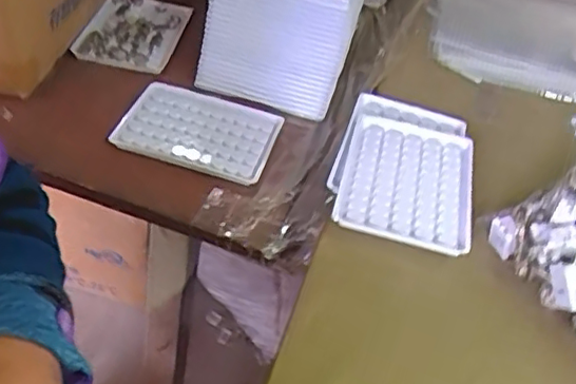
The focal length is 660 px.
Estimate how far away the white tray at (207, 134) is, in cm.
57.3
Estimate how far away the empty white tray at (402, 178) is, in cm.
49.7
